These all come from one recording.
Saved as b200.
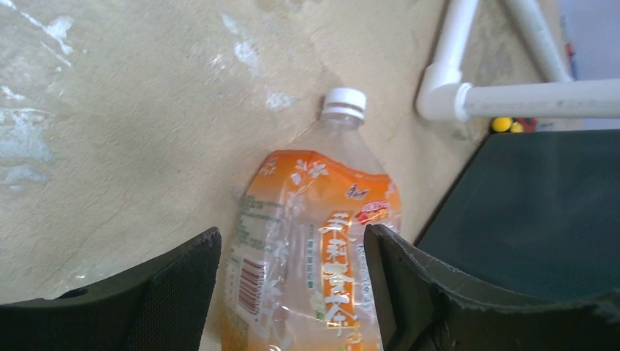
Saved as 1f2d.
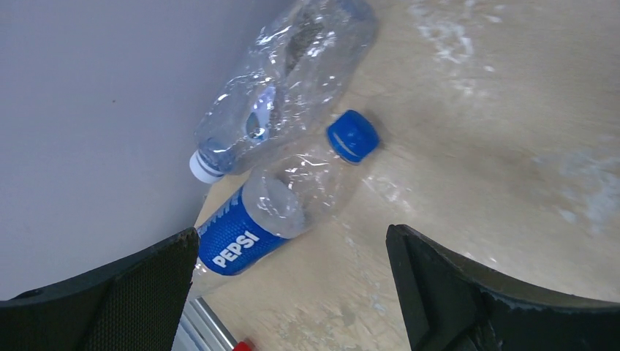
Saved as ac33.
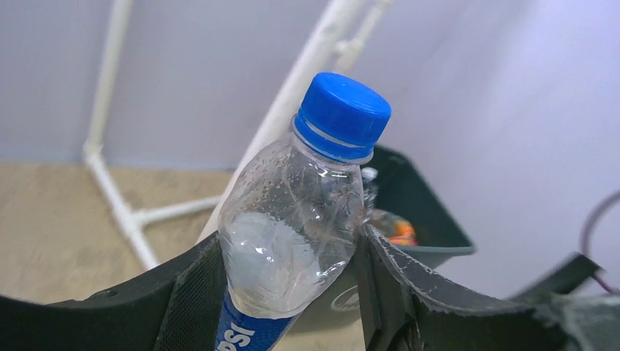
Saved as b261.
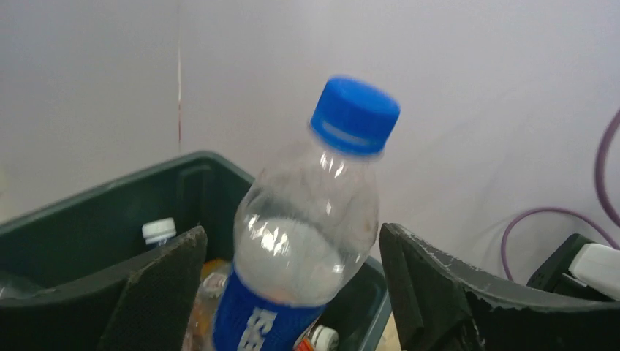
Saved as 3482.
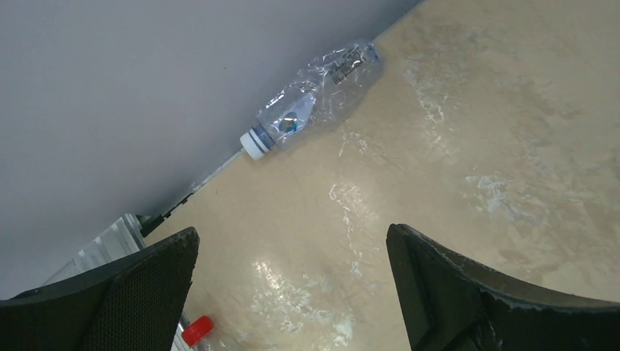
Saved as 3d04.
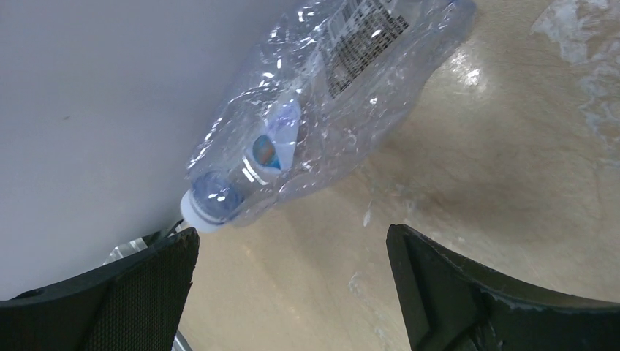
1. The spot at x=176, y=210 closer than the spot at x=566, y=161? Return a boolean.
False
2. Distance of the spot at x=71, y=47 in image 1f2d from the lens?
Roughly 17.5 centimetres.
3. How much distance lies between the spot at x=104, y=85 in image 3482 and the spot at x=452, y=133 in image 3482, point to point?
The distance is about 32.7 centimetres.
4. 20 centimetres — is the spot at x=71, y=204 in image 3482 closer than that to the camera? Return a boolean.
False
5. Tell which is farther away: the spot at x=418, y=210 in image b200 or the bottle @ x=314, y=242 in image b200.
My answer is the spot at x=418, y=210 in image b200.
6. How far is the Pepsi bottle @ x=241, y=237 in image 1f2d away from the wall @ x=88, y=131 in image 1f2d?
It comes to 13.2 centimetres.
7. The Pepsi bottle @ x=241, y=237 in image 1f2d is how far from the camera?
23.3 centimetres from the camera.
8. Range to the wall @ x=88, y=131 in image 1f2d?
22.2 centimetres, roughly.
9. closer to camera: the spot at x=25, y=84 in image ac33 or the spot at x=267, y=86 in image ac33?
Closer: the spot at x=25, y=84 in image ac33
